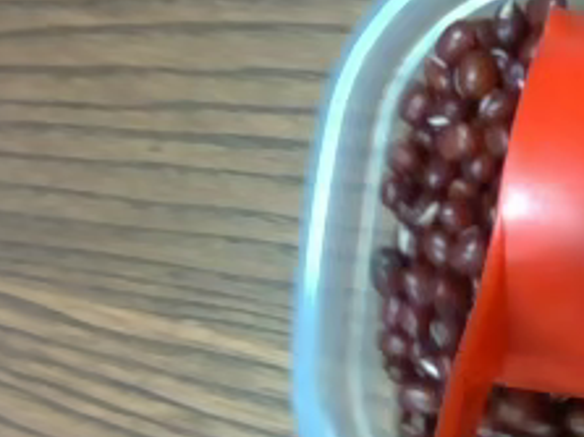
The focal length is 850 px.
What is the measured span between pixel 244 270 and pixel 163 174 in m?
0.04

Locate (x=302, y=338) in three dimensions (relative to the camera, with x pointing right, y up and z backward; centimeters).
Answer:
(0.2, -2.0, -14.4)

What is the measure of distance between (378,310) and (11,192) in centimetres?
15.2

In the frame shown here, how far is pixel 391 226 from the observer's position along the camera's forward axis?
14.8 cm

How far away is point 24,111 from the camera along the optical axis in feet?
0.86

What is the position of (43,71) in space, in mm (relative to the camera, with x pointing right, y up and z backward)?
(-68, 42, -260)

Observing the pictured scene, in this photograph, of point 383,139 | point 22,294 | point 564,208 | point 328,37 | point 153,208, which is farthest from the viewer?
point 22,294

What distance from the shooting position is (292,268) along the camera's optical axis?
227 mm

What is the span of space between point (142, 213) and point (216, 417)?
0.196 ft

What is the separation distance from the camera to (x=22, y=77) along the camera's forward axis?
0.863 feet

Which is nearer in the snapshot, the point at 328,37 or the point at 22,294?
the point at 328,37

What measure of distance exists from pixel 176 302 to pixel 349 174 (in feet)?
0.37

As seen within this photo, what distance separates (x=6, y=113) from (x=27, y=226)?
0.03m

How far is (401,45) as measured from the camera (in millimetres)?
138

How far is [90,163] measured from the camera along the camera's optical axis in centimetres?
25.4

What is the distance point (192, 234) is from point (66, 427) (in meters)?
0.07

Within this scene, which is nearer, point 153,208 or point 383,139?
point 383,139

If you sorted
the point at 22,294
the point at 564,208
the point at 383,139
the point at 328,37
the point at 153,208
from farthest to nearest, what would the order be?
the point at 22,294, the point at 153,208, the point at 328,37, the point at 383,139, the point at 564,208

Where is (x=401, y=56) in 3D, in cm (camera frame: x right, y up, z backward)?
(1.8, 2.7, -13.8)

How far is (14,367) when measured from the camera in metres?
0.27

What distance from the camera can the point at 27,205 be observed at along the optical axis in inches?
10.38

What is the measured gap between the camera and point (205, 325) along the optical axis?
239 millimetres
